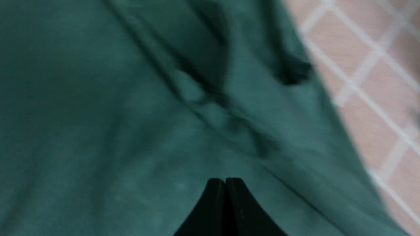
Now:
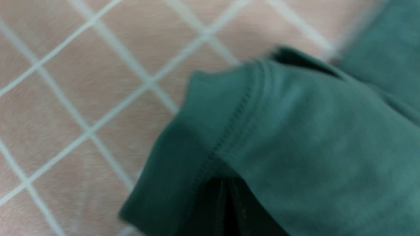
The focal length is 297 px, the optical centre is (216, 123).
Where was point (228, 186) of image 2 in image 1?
on the gripper
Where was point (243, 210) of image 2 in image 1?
on the gripper
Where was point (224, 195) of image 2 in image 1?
on the gripper
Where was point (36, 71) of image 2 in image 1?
out of view
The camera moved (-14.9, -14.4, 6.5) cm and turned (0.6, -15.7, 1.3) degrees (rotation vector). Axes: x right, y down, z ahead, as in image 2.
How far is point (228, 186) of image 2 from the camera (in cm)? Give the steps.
In image 1: it moves with the camera, so can't triangulate
Estimated depth ≈ 10.5 cm
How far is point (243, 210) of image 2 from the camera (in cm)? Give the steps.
In image 1: it moves with the camera, so can't triangulate
Estimated depth ≈ 8.8 cm
